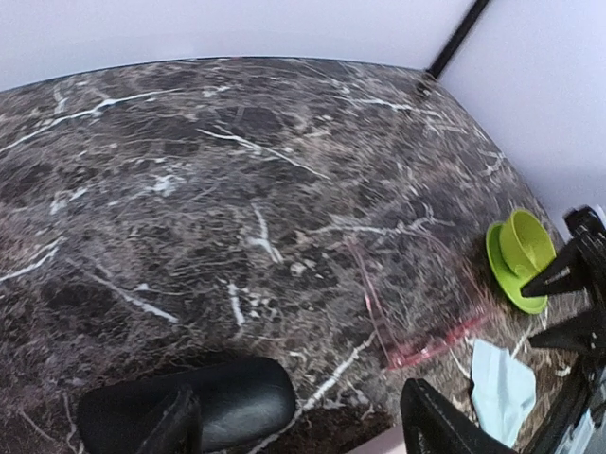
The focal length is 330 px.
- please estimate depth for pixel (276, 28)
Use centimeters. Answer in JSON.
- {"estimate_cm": 49.3}
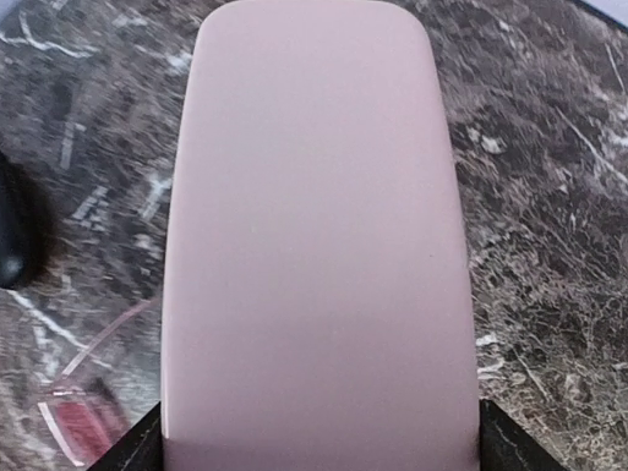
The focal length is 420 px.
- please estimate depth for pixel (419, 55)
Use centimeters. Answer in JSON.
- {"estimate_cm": 10.4}
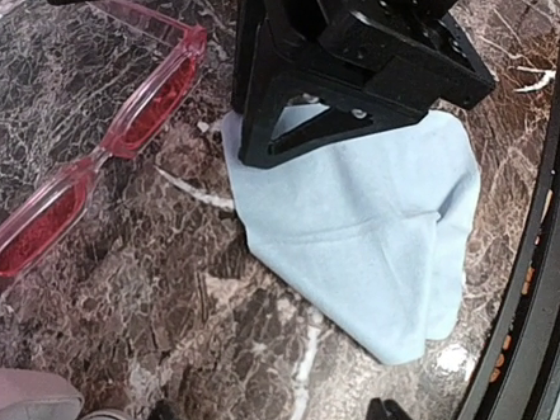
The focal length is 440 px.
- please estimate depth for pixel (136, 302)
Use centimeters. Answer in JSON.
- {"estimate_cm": 17.5}
